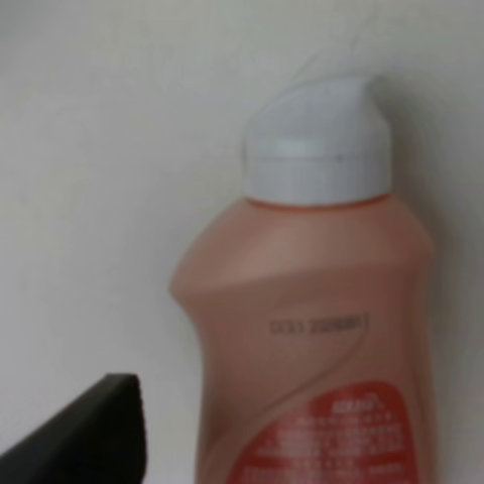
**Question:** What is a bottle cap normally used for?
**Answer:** It closes the bottle so the contents don't spill.

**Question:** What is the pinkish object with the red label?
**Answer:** It is a plastic bottle with a white cap.

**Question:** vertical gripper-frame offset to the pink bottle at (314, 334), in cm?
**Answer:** Nudge it 1.6 centimetres up.

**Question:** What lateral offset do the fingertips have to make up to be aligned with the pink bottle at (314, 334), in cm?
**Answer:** Best guess: 0.6 centimetres to the left.

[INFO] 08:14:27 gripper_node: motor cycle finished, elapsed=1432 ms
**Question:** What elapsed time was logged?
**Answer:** 1432 ms

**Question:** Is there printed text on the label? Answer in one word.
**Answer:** Yes

